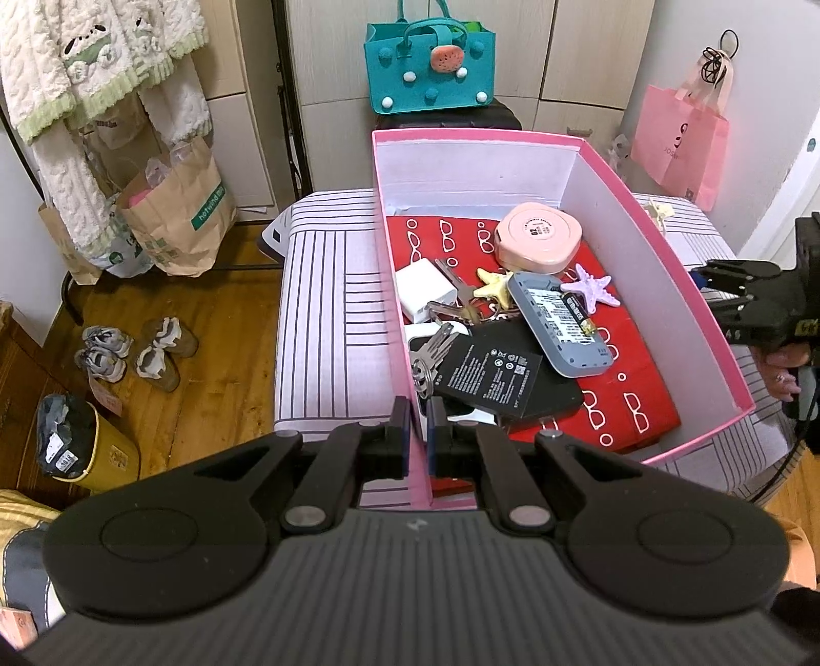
Measured from the camera, the yellow bin @ (x=115, y=456) is twenty-seven inches away.
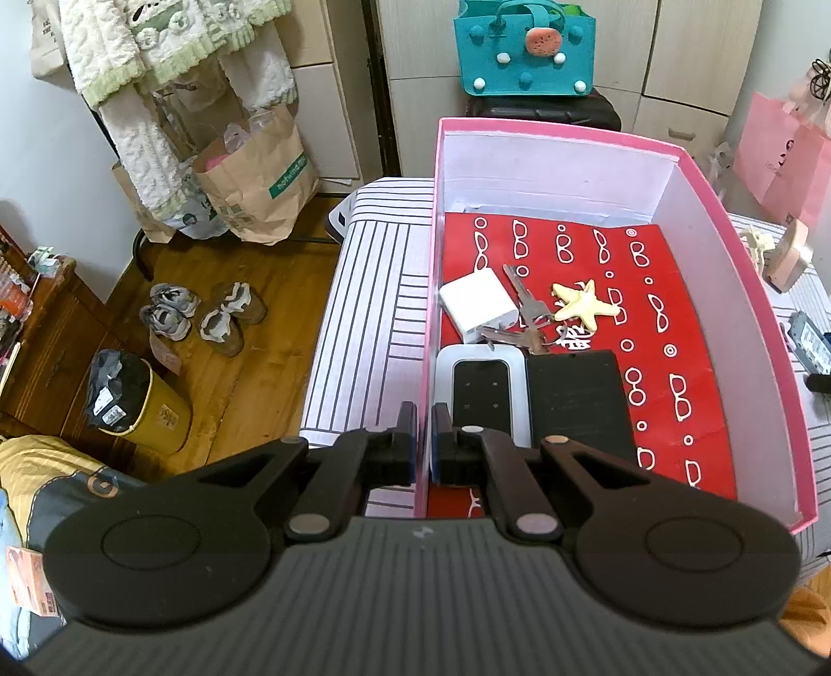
Measured from the camera, the white square charger block @ (x=474, y=301) is ten inches away.
